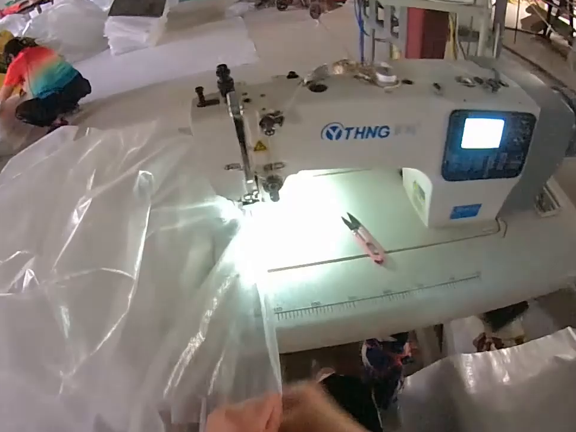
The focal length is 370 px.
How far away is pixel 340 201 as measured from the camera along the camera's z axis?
0.58 m

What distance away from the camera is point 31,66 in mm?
1802

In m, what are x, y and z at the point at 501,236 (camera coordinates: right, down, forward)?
(0.348, 0.023, 0.516)

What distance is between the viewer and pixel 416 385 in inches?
28.09

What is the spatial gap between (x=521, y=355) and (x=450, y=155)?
1.902 feet

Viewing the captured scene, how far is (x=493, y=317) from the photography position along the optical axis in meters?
0.93

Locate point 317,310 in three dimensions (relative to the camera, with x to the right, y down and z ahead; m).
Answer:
(0.039, 0.120, 0.458)

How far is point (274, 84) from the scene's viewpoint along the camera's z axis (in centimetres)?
42.6

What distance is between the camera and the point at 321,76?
40.4 cm

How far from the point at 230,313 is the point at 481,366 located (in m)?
0.58

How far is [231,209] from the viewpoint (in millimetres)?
579

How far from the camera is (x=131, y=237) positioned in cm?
43.5

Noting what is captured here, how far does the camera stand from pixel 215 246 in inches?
20.53

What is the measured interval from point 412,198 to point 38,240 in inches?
23.17

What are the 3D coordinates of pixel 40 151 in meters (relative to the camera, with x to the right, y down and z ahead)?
(-0.454, -0.133, 0.562)
